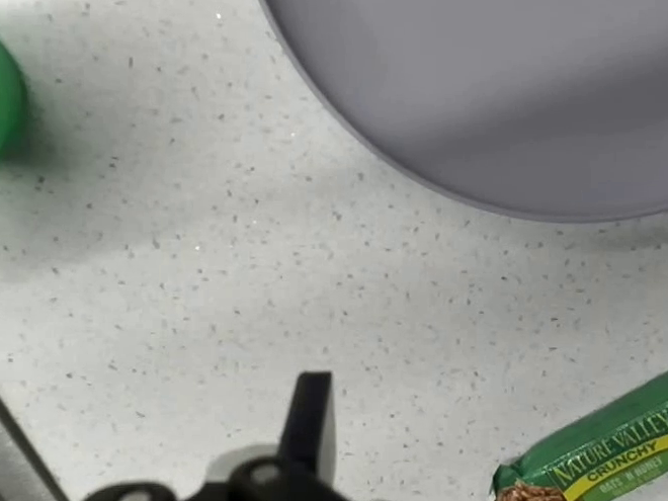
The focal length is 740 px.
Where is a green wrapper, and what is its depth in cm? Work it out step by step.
Pixel: (616, 447)
Endpoints: (598, 409), (640, 486)
Size in pixels = √((640 − 598)² + (486 − 409)²) = 88 px
Actual size ≈ 4.2 cm
Distance from the camera = focal length × actual size ÷ size in pixels = 740 × 4.2 ÷ 88 = 35.3 cm
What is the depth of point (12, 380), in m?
0.353
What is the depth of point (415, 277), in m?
0.334
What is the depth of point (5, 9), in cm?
28.1
